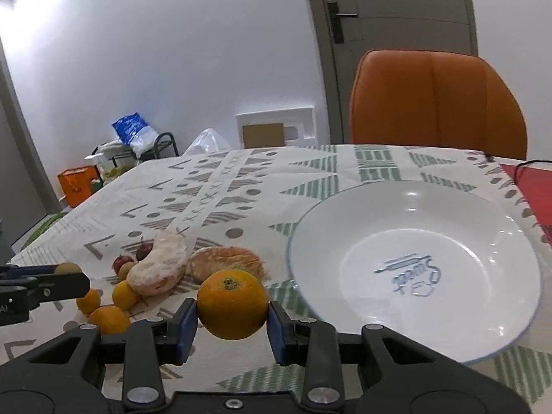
Moving the white plate located at <432, 262> over to the large orange located at <233, 301> requires a horizontal shift in the frame to the left.
Pushing the large orange located at <233, 301> to the white plate located at <432, 262> moves it, in depth from the camera, farther
